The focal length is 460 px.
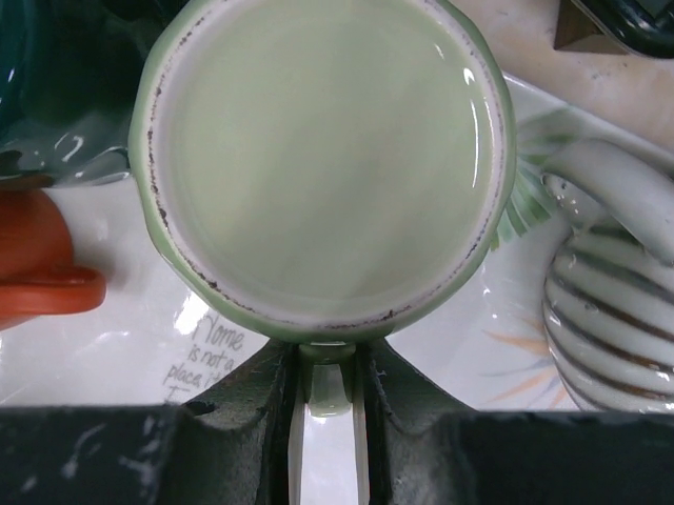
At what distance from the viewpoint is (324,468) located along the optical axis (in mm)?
211

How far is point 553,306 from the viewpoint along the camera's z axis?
169 millimetres

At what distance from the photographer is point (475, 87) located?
8.9 cm

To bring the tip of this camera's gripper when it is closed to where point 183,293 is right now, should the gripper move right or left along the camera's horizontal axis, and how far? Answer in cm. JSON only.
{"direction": "left", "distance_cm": 6.2}

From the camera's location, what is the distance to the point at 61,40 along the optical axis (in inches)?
3.88

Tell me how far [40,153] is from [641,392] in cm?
17.5

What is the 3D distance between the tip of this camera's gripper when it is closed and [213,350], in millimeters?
74

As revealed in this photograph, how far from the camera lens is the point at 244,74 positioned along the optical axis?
87 millimetres

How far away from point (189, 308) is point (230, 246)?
11.0 centimetres

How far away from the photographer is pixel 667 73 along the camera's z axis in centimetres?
17.7

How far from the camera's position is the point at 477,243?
0.309 feet

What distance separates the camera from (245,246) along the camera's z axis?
93 mm

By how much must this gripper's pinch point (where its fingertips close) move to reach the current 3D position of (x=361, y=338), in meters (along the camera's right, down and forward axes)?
(0.007, -0.003, -0.050)

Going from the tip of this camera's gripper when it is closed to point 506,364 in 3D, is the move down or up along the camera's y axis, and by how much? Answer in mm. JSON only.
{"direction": "down", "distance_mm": 28}

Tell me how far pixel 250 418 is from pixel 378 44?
70 millimetres

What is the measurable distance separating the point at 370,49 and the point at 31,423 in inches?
3.14

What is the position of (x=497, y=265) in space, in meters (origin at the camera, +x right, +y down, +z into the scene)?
(0.067, 0.006, 0.189)

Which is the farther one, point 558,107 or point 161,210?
point 558,107

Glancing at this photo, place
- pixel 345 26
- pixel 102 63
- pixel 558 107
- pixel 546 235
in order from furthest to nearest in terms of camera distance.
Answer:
pixel 546 235 → pixel 558 107 → pixel 102 63 → pixel 345 26

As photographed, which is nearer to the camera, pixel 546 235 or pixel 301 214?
pixel 301 214

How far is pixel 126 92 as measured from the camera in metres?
0.123

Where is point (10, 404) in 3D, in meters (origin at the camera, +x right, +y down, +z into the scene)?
(-0.147, 0.069, 0.204)

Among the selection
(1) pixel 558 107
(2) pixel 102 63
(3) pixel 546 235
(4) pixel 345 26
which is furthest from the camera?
(3) pixel 546 235

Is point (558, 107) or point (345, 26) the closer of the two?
point (345, 26)

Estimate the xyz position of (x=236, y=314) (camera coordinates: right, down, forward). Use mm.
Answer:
(-21, 13, 96)

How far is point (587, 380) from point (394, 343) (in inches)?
3.01
